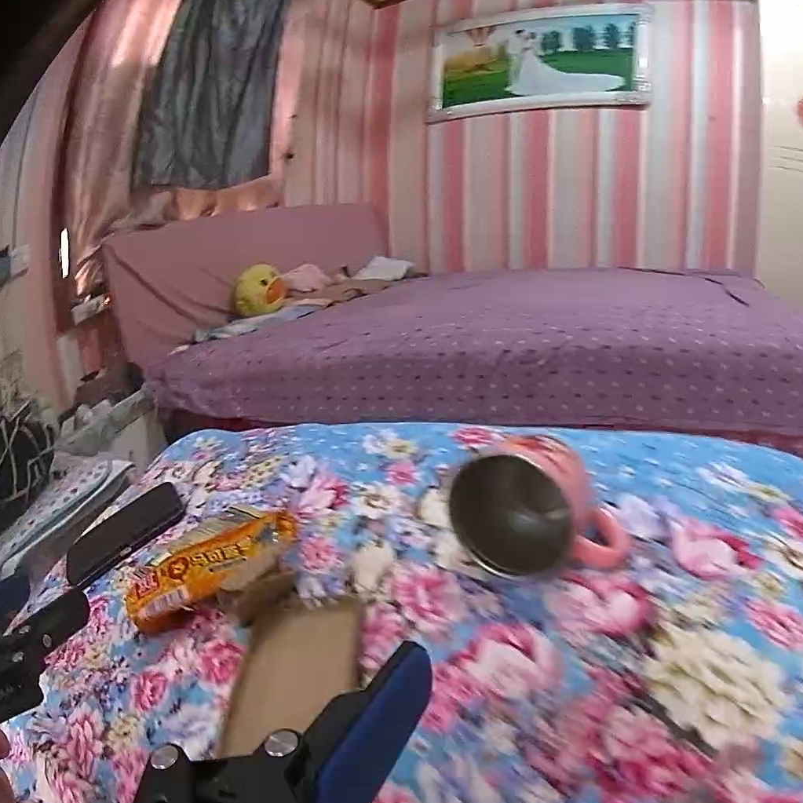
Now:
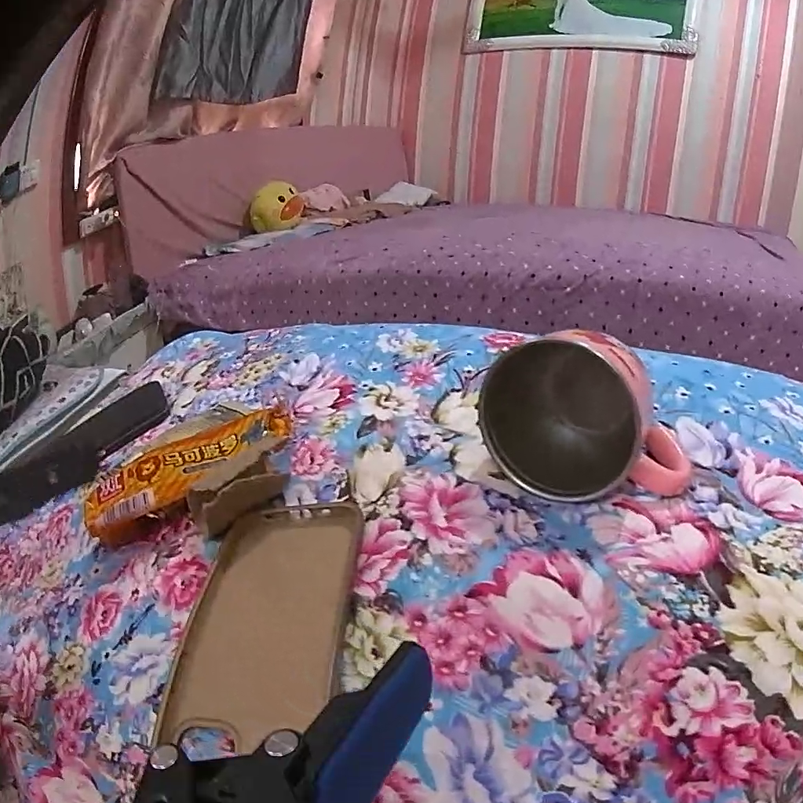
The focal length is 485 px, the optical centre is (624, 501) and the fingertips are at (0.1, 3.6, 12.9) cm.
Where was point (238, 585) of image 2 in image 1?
[266, 663]
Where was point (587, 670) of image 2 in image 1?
[539, 714]
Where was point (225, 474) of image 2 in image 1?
[247, 574]
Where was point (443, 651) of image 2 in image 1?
[430, 705]
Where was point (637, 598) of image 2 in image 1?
[579, 656]
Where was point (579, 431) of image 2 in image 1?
[533, 520]
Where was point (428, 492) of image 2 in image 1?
[414, 581]
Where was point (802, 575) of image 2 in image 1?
[718, 627]
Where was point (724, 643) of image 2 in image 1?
[648, 688]
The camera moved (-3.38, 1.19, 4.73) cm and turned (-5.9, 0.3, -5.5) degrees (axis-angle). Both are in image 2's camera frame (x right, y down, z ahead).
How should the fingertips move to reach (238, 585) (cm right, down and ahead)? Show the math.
Match in image 1: (266, 663)
Lens distortion: too large to triangulate
Depth ≈ 15.8 cm
Right of the camera ≈ -16.7 cm
Down from the camera ≈ 3.6 cm
Offset = (right, down, depth) - fingertips = (-16.7, 3.6, 15.8) - (0.1, 3.6, 12.9) = (-16.8, 0.0, 2.9) cm
Between the fingers? no
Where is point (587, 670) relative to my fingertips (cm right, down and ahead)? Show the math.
Match in image 1: (539, 714)
Lens distortion: too large to triangulate
Depth ≈ 15.9 cm
Right of the camera ≈ -1.3 cm
Down from the camera ≈ 5.8 cm
Offset = (right, down, depth) - fingertips = (-1.3, 5.8, 15.9) - (0.1, 3.6, 12.9) = (-1.4, 2.2, 3.0) cm
Between the fingers? no
